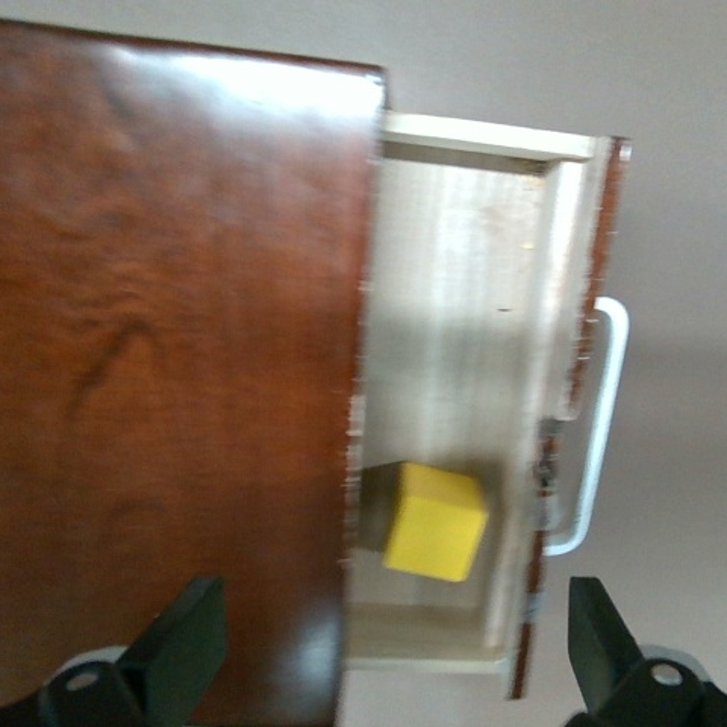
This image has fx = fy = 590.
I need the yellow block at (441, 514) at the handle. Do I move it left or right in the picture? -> right
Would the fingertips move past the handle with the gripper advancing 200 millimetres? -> nope
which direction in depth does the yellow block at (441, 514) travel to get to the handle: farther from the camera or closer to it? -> farther
